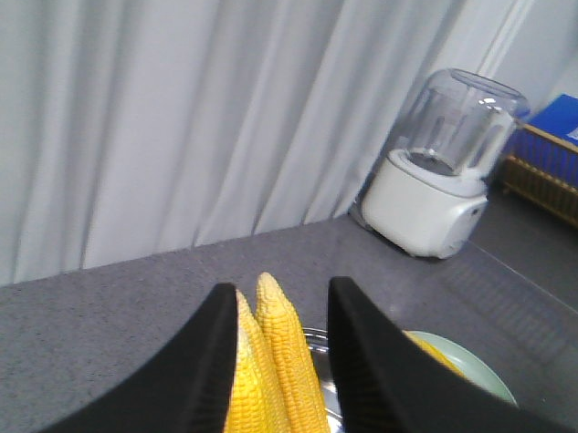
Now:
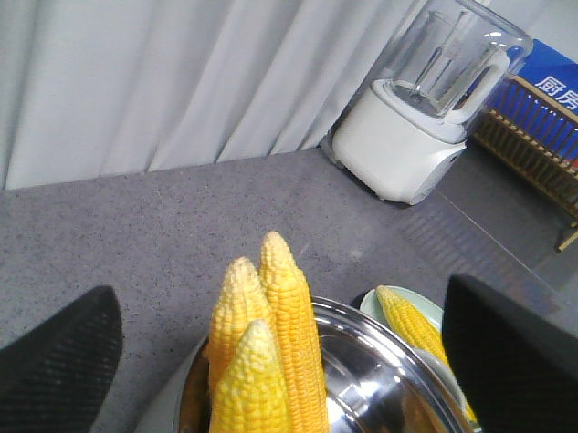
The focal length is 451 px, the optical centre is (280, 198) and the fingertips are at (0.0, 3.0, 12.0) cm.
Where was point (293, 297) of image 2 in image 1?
[283, 323]
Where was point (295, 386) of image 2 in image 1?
[292, 397]
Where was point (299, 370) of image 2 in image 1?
[293, 384]
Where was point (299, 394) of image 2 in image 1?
[296, 405]
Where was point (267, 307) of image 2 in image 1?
[255, 326]
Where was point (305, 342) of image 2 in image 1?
[297, 360]
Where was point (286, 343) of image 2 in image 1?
[280, 361]
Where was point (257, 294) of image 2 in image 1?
[245, 316]
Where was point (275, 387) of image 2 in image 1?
[251, 376]
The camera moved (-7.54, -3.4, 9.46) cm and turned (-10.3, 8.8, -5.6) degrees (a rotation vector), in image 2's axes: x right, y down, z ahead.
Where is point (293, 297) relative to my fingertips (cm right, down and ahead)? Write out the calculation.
Same point in image 1: (283, 323)
Lens distortion: small
With the camera's turn undone = (283, 323) rotated by (10.3, -8.8, 5.6) degrees = (206, 236)
Disparity in x = 206 - 293 = -87 px
Pixels from centre = 206 - 280 = -74 px
Depth = (focal length × move right - pixels from centre × move ahead) / disparity = (451 × (-7.54) - (-74) × 9.46) / (-87) = (-3400.54 - (-700.04)) / (-87) = -2700.5 / (-87) = 31.0 cm
Right of the camera = (x - centre x) × depth / focal length = (293 - 280) × 31.0 / 451 = 0.9 cm
Down from the camera = (y - centre y) × depth / focal length = (297 - 198) × 31.0 / 451 = 6.8 cm
From the fingertips = (right, down, depth) - fingertips = (0.9, 6.8, 31.0) - (0.0, 3.0, 12.0) = (0.9, 3.8, 19.0) cm
Would the fingertips close on that exact spot? no
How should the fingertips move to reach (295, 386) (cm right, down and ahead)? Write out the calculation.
Same point in image 1: (292, 397)
Lens distortion: small
With the camera's turn undone = (292, 397) rotated by (10.3, -8.8, 5.6) degrees = (209, 305)
Disparity in x = 209 - 295 = -86 px
Pixels from centre = 209 - 280 = -71 px
Depth = (focal length × move right - pixels from centre × move ahead) / disparity = (451 × (-7.54) - (-71) × 9.46) / (-86) = (-3400.54 - (-671.66)) / (-86) = -2728.88 / (-86) = 31.7 cm
Right of the camera = (x - centre x) × depth / focal length = (295 - 280) × 31.7 / 451 = 1.1 cm
Down from the camera = (y - centre y) × depth / focal length = (386 - 198) × 31.7 / 451 = 13.2 cm
From the fingertips = (right, down, depth) - fingertips = (1.1, 13.2, 31.7) - (0.0, 3.0, 12.0) = (1.1, 10.2, 19.7) cm
Would the fingertips close on that exact spot? no
